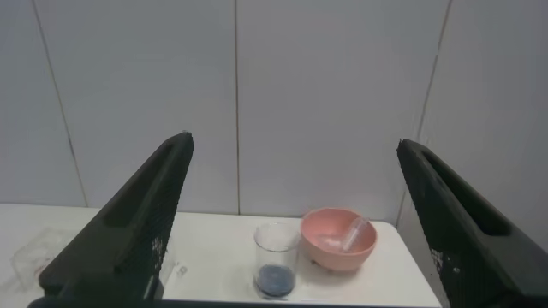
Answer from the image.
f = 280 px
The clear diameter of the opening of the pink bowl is 5.6 in.
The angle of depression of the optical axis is 22 deg.
